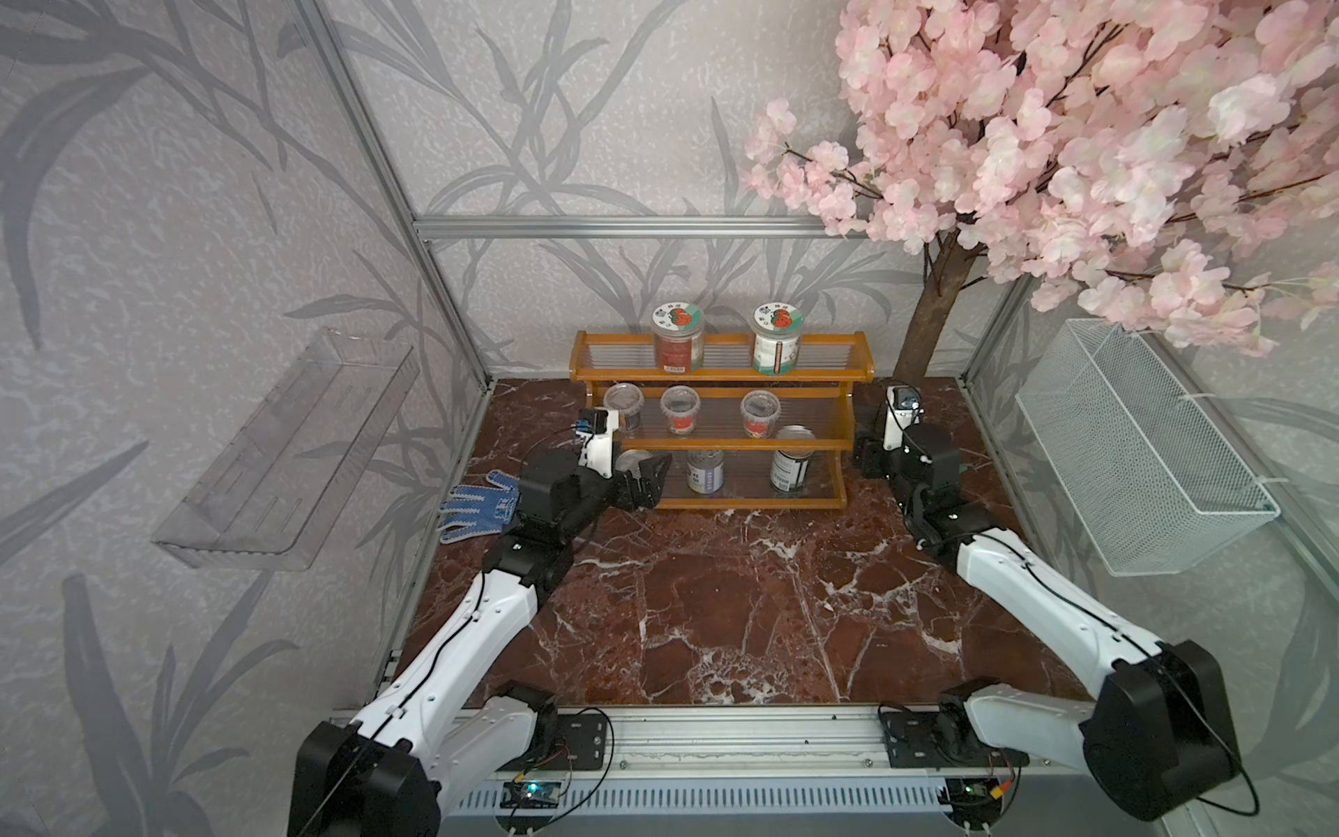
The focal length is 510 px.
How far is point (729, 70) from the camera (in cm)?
78.8
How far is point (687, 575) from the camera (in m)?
0.923
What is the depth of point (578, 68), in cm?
78.8
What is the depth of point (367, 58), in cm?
76.6
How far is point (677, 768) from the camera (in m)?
0.740
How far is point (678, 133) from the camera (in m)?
0.864
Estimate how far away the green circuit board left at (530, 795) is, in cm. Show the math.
Physical size ≈ 7.9 cm
Endpoints: (502, 795), (558, 795)
Apparent size = 558 − 502 = 56 px
Depth = focal length × physical size ÷ apparent size = 510 × 7.9 ÷ 56 = 71.9 cm
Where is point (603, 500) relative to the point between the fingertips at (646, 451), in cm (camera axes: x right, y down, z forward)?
-4.5, 5.8, -10.2
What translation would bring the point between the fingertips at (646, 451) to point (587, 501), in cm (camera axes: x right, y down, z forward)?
-6.2, 5.7, -12.0
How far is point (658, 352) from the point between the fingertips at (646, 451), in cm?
15.9
